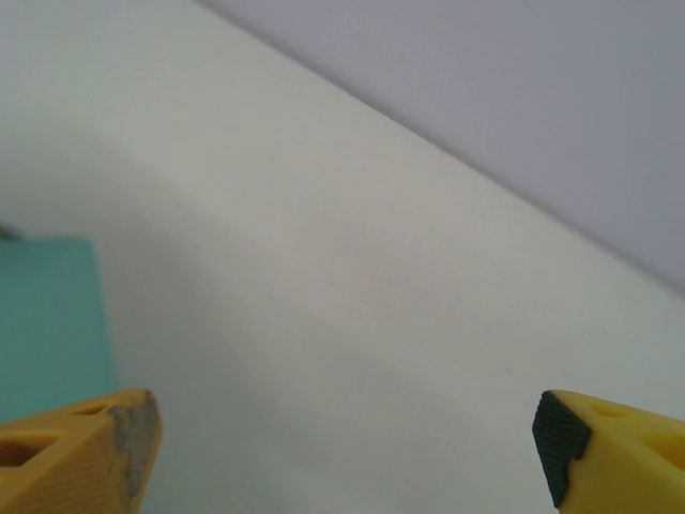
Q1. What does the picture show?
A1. A blurry view past two yellow-orange gripper fingers shows a plain whitish surface, a teal object at the left edge and a pale greyish-purple area at the upper right.

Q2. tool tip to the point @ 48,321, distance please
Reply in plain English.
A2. roughly 0.195 meters

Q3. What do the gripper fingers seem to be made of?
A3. They look like they are made of plastic, with dark, ridged pads at the tips.

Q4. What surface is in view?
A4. A plain, whitish surface

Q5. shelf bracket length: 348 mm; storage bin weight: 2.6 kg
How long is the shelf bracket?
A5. 348 mm

